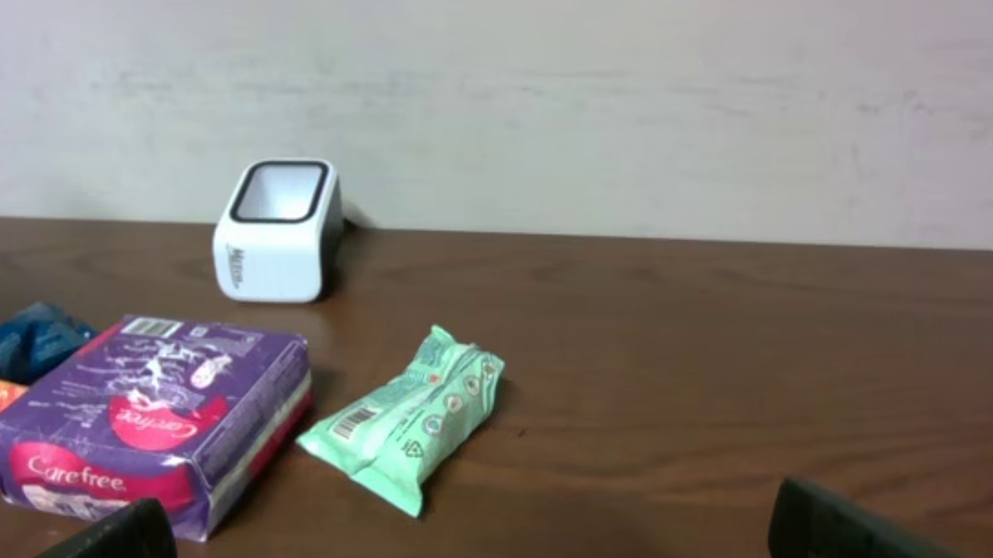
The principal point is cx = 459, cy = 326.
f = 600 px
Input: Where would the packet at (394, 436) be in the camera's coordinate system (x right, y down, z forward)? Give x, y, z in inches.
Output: [-1.3, 2.3, 12.3]
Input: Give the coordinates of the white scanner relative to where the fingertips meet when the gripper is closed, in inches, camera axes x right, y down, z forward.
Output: [-5.5, -4.4, 14.5]
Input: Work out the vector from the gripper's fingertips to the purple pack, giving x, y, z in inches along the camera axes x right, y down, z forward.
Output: [-5.6, 0.3, 7.4]
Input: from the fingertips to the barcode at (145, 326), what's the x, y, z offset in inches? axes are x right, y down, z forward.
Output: [-7.3, -1.4, 10.0]
